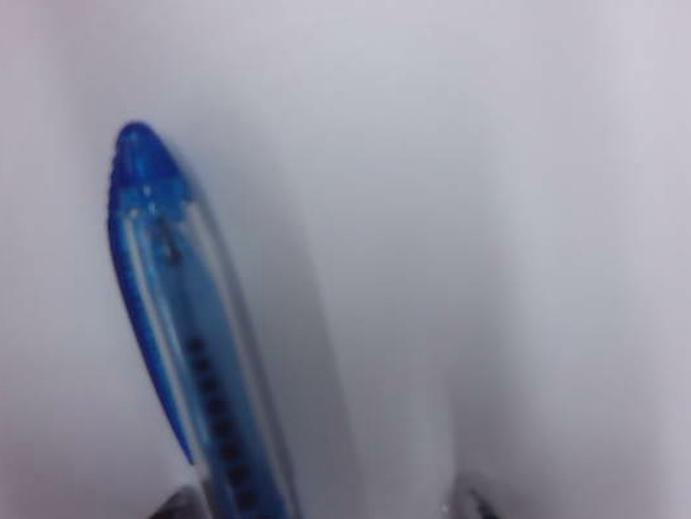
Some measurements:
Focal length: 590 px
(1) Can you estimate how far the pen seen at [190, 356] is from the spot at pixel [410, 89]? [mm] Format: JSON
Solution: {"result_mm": 53}
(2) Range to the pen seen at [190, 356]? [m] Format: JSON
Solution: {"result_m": 0.087}
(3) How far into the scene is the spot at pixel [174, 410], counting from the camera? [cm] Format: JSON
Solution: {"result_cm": 9.0}
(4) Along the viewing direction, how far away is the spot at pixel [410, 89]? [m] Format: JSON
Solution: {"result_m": 0.093}
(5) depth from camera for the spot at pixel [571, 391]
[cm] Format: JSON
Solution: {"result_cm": 10.3}
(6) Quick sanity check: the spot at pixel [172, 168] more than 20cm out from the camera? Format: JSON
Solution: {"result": false}
